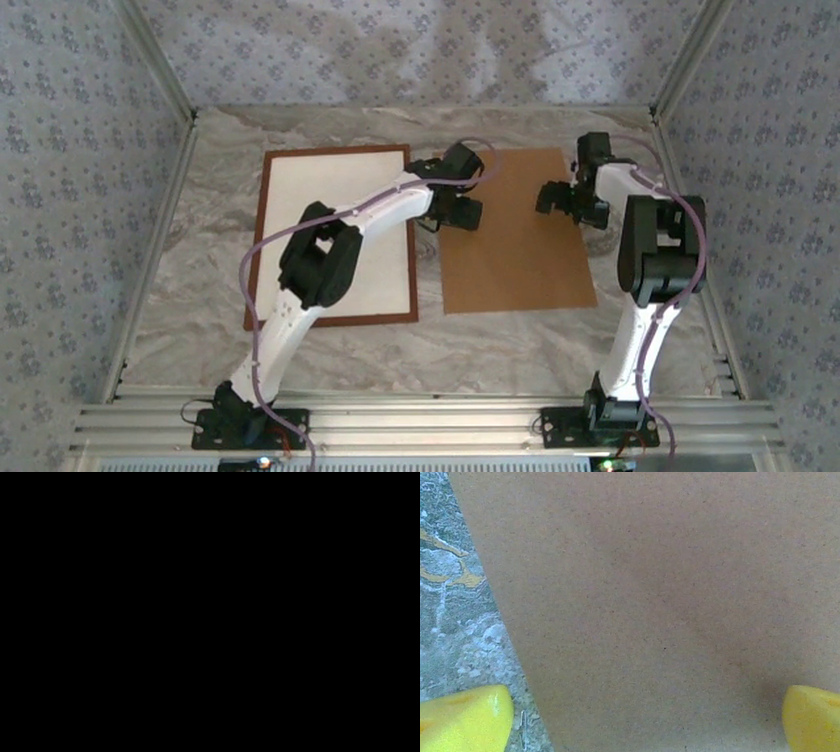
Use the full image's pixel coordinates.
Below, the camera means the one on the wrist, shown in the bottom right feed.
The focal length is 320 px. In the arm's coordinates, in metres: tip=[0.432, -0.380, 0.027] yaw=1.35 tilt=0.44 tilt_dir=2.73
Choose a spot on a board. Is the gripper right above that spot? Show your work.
Board: at (686, 551)
Going straight down, the gripper lands at: (645, 701)
Offset right in the image ≈ 0.013 m
Offset up in the image ≈ 0.044 m
Image right, in the arm's axes = (cos(yaw), sin(yaw)) = (cos(1.35), sin(1.35)) = (0.219, 0.976)
Image up, in the arm's axes = (-sin(yaw), cos(yaw)) = (-0.976, 0.219)
Move = offset right · image right + offset up · image up = 0.013 · (0.219, 0.976) + 0.044 · (-0.976, 0.219) = (-0.040, 0.022) m
Target = tip + move = (0.432, -0.380) + (-0.040, 0.022) = (0.392, -0.358) m
Distance to move = √((-0.040)² + 0.022²) = 0.046 m
Lined up (within 0.02 m)? 0.046 ≥ 0.02, so no
